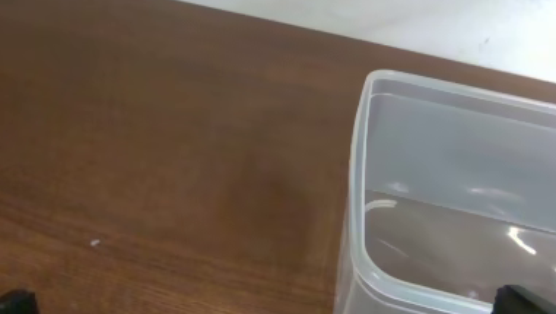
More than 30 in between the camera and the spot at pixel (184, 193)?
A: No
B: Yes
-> A
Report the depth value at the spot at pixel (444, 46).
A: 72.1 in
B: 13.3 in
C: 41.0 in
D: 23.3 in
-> D
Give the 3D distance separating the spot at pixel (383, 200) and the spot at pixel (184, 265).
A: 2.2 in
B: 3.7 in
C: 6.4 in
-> C
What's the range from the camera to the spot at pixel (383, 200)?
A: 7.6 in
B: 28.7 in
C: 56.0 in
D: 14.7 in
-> D
